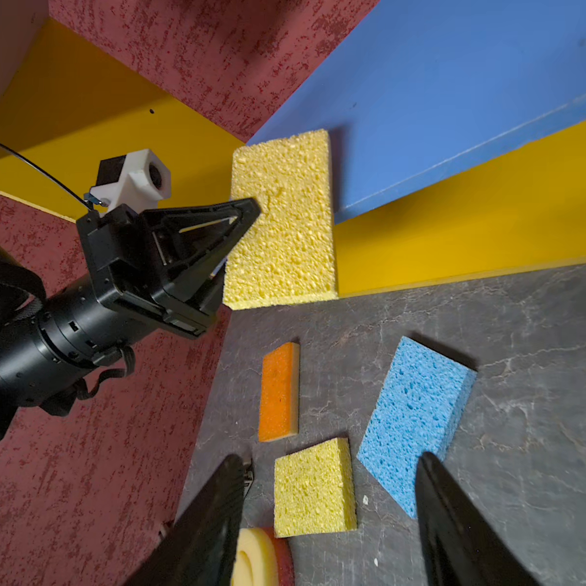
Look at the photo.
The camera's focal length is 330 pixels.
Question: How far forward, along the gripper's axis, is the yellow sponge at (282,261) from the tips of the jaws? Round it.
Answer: 14 cm.

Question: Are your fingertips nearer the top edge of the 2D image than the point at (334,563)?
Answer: Yes.

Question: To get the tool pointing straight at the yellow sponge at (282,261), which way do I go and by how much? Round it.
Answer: Left by 3 cm, up by 1 cm.

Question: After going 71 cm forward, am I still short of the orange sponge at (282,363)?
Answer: No.

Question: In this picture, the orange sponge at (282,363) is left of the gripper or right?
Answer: Left.

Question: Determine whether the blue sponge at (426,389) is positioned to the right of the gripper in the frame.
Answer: Yes.

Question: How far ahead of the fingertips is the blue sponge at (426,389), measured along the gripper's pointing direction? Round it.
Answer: 16 cm.

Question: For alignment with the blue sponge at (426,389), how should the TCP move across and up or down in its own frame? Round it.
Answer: Right by 9 cm, down by 11 cm.

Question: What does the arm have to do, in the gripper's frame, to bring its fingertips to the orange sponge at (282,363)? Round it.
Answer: Left by 6 cm, down by 21 cm, forward by 31 cm.

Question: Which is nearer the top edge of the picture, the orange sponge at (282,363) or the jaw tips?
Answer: The orange sponge at (282,363).

